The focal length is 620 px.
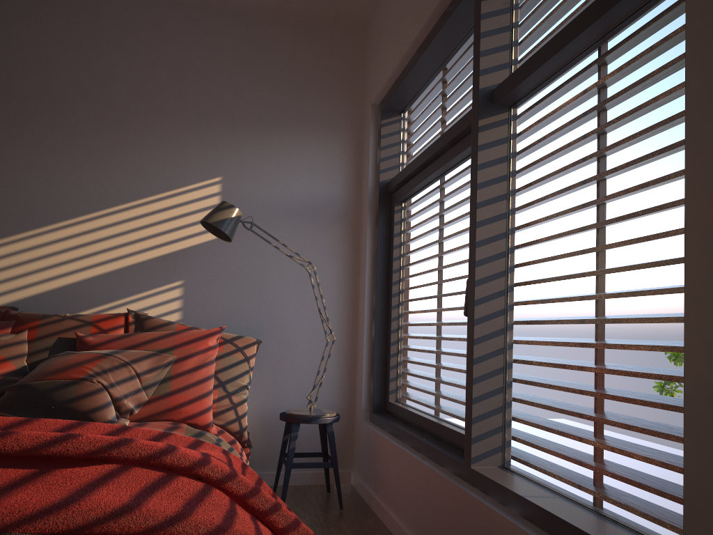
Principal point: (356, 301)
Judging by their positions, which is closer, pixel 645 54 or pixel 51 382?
pixel 645 54

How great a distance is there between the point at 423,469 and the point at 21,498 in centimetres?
153

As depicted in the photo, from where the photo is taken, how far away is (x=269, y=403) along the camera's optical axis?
12.4 ft

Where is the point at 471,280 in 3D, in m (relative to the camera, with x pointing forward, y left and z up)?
(2.27, -0.42, 0.08)

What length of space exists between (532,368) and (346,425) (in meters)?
2.00

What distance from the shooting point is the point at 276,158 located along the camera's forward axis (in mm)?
3842

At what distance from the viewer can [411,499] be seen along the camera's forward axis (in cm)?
270

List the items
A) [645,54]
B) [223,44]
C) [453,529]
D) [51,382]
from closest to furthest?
[645,54] < [453,529] < [51,382] < [223,44]

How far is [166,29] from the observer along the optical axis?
3733mm

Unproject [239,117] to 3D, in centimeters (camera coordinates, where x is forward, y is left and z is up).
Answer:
(380, 72, 114)

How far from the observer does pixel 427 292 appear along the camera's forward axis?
10.3ft

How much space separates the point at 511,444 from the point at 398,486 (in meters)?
0.87

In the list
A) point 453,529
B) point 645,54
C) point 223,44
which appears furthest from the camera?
point 223,44

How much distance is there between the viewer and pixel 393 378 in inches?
142

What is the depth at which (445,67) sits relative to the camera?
3.01 meters

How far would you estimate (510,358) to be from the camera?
87.1 inches

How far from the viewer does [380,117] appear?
3752mm

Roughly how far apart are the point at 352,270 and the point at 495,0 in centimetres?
194

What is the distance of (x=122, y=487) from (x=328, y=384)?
2281 millimetres

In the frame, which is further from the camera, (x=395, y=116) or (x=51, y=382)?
(x=395, y=116)

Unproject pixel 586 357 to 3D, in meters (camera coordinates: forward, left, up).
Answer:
(1.75, -0.65, -0.16)

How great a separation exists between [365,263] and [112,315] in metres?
1.48

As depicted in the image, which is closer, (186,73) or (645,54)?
(645,54)
